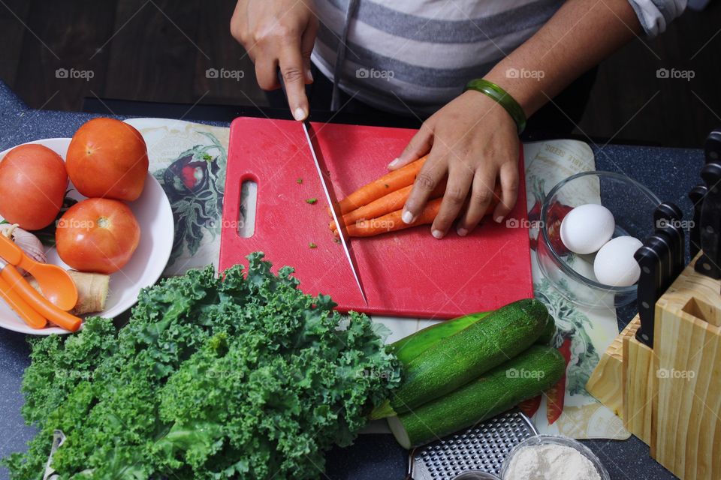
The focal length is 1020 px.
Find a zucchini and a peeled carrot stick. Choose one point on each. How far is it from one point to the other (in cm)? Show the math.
Zucchini: at (481, 397), depth ≈ 94.6 cm
Peeled carrot stick: at (398, 223), depth ≈ 103.7 cm
Gap across the image ≈ 17.9 cm
Depth gap = 103.7 − 94.6 = 9.1 cm
Distance = √(gap across the image² + depth gap²) = √(17.9² + 9.1²) = 20.1 cm
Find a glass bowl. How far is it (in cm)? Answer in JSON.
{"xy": [580, 266], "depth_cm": 105.1}
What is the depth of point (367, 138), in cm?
109.4
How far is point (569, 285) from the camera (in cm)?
104.4
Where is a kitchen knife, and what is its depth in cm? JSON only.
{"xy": [333, 205], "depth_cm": 102.7}
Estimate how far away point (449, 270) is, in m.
1.039
